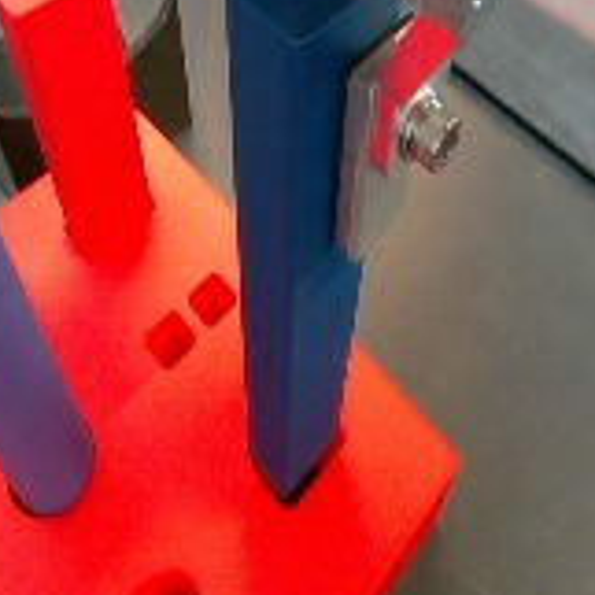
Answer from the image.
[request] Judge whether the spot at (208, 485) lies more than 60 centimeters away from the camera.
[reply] No.
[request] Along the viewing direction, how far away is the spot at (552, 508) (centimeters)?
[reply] Around 28.3 centimeters.
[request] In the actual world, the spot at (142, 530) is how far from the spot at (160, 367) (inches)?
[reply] Around 2.2 inches.
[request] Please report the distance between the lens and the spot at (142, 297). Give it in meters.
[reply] Around 0.273 meters.
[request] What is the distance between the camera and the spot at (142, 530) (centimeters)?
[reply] Around 22.3 centimeters.
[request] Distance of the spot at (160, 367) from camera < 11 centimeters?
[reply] No.
